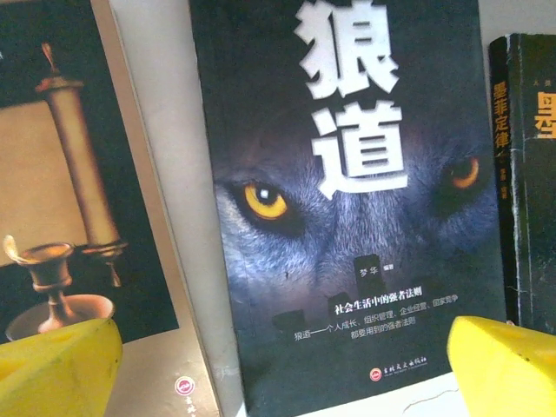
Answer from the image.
[request] how about the surface at (91, 188), is it farther than 2.4 inches from the camera
(A) No
(B) Yes
[reply] B
[request] Depth-wise, which is further back, the surface at (210, 100) or the surface at (534, 334)?
(A) the surface at (210, 100)
(B) the surface at (534, 334)
[reply] A
[request] How far off is the glossy wolf-eyed book @ (347, 217) from the surface at (210, 100)?
(A) 13.3 inches
(B) 26.9 inches
(C) 3.3 inches
(D) 6.6 inches
[reply] C
[request] Does the surface at (340, 92) appear deeper in the image than the surface at (140, 391)?
(A) Yes
(B) No
[reply] A
[request] Which one is farther, camera-wise: the surface at (245, 253) or the surface at (498, 54)?
(A) the surface at (498, 54)
(B) the surface at (245, 253)
[reply] A
[request] the depth at the glossy wolf-eyed book @ (347, 217)?
(A) 37.3 inches
(B) 11.6 inches
(C) 6.5 inches
(D) 20.8 inches
[reply] C
[request] Let me check the distance from the surface at (534, 334) to the surface at (498, 54).
(A) 33.9 inches
(B) 7.0 inches
(C) 15.5 inches
[reply] B
